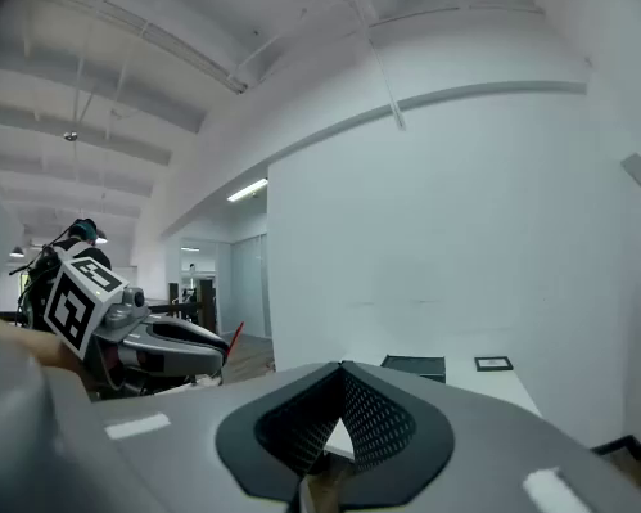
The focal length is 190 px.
Give the range difference of point [231, 247] relative to point [328, 292].
3.98 m

Find which of point [283, 163] and point [474, 228] lies farther from the camera.
point [283, 163]

distance camera point [396, 149]
0.91 m

